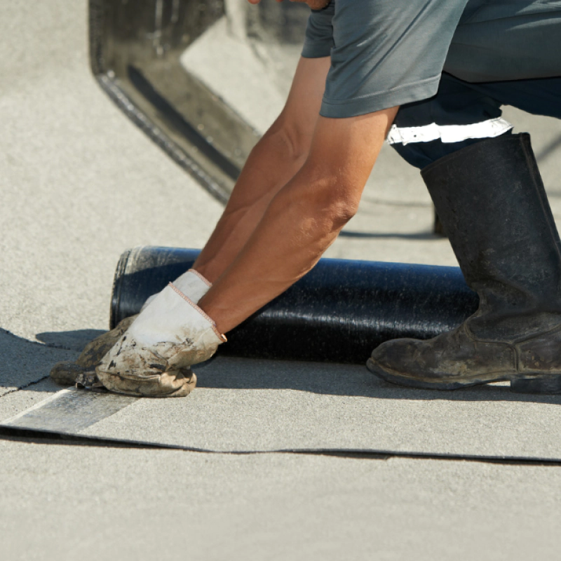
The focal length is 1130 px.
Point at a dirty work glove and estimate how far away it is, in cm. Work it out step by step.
Location: (111, 337)
Opposite edges: (56, 382), (205, 278)
Size in pixels = √((205 - 56)² + (382 - 278)²) = 182 px
Actual size ≈ 27.6 cm
Distance = focal length × actual size / size in pixels = 1130 × 27.6 / 182 = 171.4 cm
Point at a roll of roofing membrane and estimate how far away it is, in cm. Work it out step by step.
Location: (318, 305)
Opposite edges: (113, 294), (472, 311)
Size in pixels = √((472 - 113)² + (311 - 294)²) = 359 px
Actual size ≈ 59.9 cm
Distance = focal length × actual size / size in pixels = 1130 × 59.9 / 359 = 188.5 cm
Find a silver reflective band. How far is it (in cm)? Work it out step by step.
Location: (447, 132)
Opposite edges: (387, 137), (512, 127)
Size in pixels = √((512 - 387)² + (137 - 127)²) = 125 px
Actual size ≈ 19.0 cm
Distance = focal length × actual size / size in pixels = 1130 × 19.0 / 125 = 171.8 cm
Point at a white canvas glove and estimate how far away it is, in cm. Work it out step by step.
Location: (160, 348)
Opposite edges: (111, 390), (203, 311)
Size in pixels = √((203 - 111)² + (390 - 311)²) = 121 px
Actual size ≈ 17.6 cm
Distance = focal length × actual size / size in pixels = 1130 × 17.6 / 121 = 164.4 cm
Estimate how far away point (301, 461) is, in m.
1.463
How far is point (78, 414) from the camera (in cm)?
158.6
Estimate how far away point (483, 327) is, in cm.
175.0
